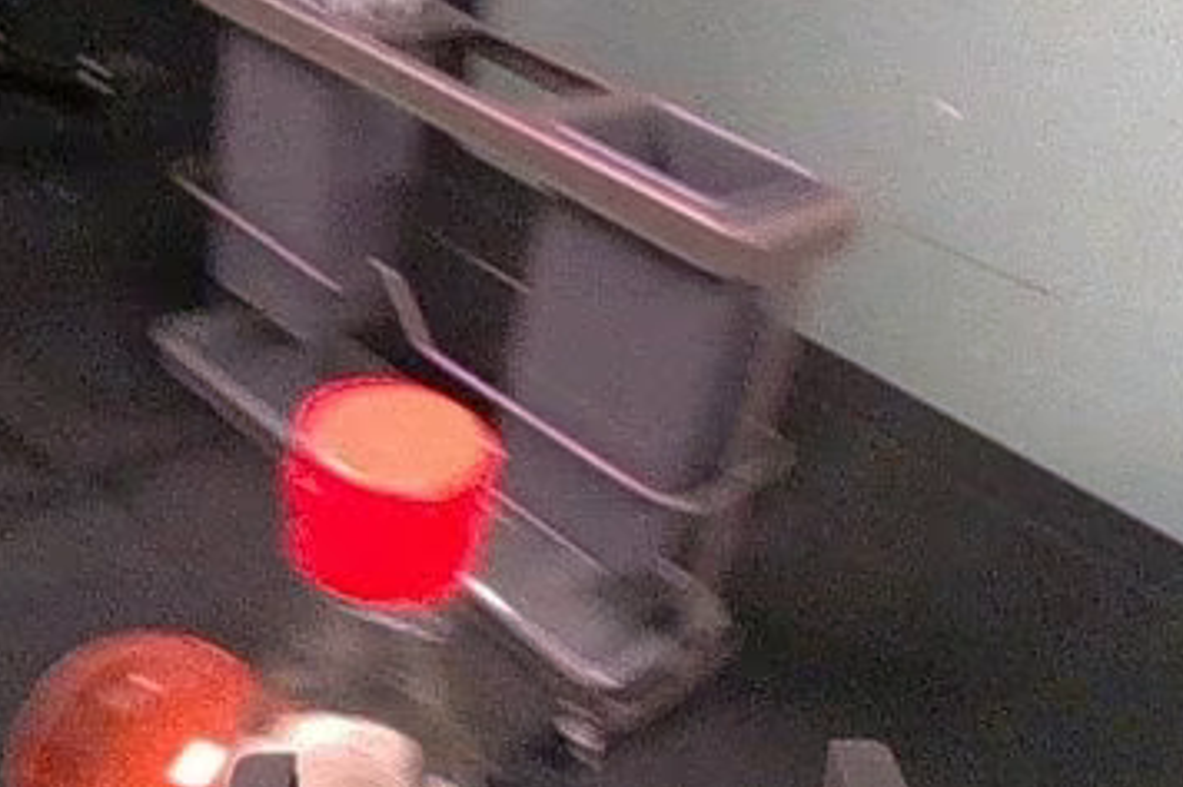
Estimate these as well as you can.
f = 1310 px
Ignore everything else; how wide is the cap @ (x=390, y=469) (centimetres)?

3.1 centimetres

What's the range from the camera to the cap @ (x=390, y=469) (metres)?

0.188 metres

